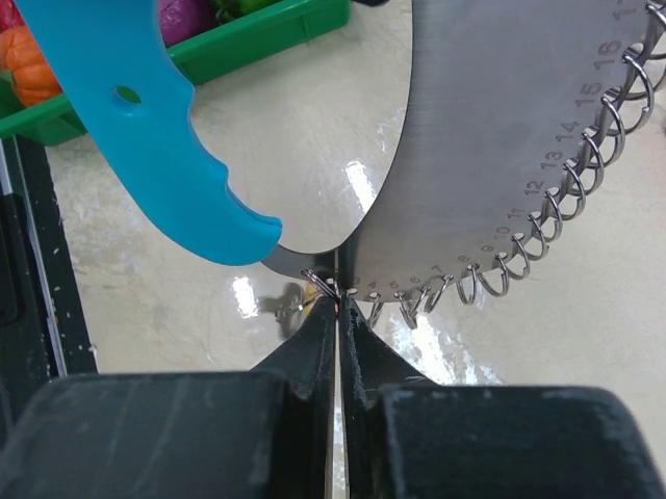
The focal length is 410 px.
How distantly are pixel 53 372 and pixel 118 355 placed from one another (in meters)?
0.06

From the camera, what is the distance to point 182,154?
9.2 centimetres

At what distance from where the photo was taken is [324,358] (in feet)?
0.29

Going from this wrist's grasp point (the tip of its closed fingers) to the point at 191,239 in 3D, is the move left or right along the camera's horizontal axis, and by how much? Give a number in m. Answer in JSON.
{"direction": "left", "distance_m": 0.039}

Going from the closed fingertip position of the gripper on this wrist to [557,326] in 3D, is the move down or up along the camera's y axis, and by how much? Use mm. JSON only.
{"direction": "down", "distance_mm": 42}

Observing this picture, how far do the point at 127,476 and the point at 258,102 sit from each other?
0.42 m

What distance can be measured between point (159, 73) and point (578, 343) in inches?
14.32

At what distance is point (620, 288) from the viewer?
0.34 m

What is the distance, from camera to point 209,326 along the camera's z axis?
371mm

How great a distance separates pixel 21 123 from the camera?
36.2cm

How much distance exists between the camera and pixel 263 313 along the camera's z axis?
1.208ft

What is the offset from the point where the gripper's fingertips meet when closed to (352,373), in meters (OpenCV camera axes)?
(0.004, 0.006, -0.068)

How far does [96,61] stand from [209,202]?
0.122 ft

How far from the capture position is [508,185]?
0.12 meters

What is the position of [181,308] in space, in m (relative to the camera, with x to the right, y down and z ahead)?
(-0.147, 0.048, 0.377)

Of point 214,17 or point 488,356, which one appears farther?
point 214,17

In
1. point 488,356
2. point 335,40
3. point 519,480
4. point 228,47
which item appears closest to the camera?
point 519,480

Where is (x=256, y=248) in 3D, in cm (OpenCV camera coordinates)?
(-2.4, -0.2, 11.6)

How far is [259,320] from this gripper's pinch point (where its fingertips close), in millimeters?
233

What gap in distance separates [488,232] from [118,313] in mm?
361

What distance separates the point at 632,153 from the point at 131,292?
0.48 m

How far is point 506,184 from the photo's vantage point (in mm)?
124

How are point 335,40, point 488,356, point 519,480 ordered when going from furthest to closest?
point 335,40 > point 488,356 > point 519,480

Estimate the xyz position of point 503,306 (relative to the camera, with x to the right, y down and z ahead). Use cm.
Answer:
(13.8, 4.3, 34.9)

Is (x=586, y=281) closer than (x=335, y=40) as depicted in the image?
Yes

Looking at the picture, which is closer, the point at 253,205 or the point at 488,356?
the point at 488,356

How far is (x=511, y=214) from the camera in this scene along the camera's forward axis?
0.13 meters
